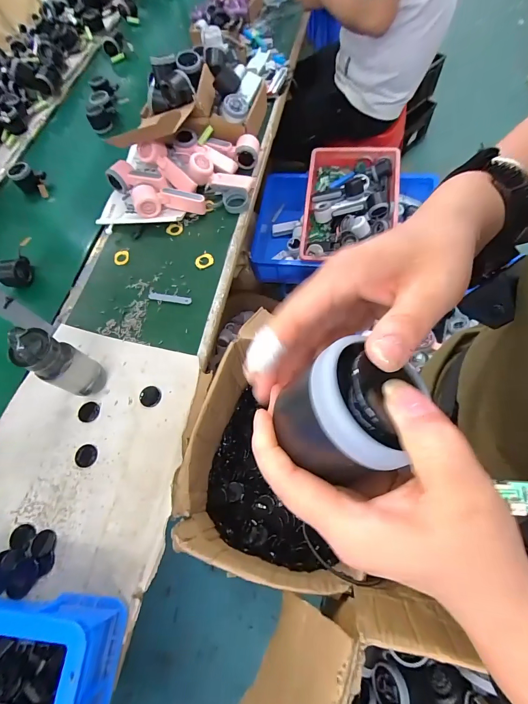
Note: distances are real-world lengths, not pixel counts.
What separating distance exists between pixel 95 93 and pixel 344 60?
2.554ft

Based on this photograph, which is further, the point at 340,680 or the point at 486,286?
the point at 340,680

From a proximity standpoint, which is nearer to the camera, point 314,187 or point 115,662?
point 115,662

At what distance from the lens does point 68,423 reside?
0.580 metres

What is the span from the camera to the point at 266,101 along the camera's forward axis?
0.925 meters

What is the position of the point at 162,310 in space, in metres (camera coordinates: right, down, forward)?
(-0.211, -0.087, 0.669)

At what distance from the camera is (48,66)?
3.369 feet

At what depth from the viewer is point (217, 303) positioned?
668 mm

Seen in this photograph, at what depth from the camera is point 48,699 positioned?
0.405 m

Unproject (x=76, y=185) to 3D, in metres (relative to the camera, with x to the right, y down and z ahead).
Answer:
(-0.661, -0.590, 1.142)

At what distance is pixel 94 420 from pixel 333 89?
4.297 feet

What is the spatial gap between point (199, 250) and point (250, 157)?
0.286 meters

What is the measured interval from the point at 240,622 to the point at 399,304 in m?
1.238

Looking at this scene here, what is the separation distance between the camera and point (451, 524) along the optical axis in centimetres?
11.8

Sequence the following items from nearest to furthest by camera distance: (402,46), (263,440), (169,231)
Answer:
(263,440), (169,231), (402,46)

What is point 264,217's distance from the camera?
1265 millimetres

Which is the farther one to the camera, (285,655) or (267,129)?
(267,129)

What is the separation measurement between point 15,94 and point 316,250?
1041 millimetres

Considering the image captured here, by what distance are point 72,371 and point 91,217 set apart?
901mm

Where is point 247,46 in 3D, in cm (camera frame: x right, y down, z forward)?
(-5.3, -96.6, 102.3)

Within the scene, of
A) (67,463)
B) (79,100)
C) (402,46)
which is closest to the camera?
(67,463)

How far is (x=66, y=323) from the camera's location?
26.28 inches

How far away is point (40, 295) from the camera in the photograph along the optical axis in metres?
0.783
